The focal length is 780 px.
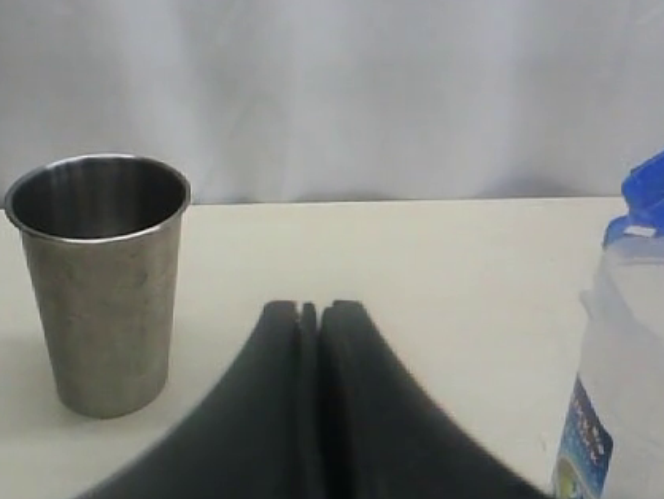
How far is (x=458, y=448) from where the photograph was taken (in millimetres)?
78

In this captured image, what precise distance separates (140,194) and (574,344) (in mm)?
297

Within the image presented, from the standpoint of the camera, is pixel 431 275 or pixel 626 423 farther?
pixel 431 275

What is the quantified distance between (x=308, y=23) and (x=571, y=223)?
27.9 centimetres

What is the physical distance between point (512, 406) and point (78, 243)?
26.7 cm

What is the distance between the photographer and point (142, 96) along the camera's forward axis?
1.913ft

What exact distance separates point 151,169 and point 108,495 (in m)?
0.384

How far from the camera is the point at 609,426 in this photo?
0.946 feet

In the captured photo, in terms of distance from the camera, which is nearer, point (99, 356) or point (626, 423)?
point (626, 423)

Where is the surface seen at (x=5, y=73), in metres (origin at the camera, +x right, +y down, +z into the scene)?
(-0.234, -0.126, 0.555)

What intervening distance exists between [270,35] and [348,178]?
0.144 meters

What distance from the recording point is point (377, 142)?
641 mm

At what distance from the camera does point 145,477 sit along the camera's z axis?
6.9 cm

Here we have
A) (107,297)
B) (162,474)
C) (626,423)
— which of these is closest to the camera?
(162,474)

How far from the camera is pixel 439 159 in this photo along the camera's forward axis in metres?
0.661

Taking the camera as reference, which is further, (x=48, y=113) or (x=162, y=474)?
(x=48, y=113)

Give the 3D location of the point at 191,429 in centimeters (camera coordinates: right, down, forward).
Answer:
(-1.4, 1.8, 7.9)

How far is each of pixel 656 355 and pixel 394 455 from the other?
20.8 centimetres

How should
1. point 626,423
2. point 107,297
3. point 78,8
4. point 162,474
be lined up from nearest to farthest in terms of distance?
point 162,474 → point 626,423 → point 107,297 → point 78,8

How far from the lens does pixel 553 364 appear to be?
0.508m

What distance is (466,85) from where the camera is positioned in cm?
62.3

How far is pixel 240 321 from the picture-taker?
53.0 cm

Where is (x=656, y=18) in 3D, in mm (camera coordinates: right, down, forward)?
(258, -184, 615)
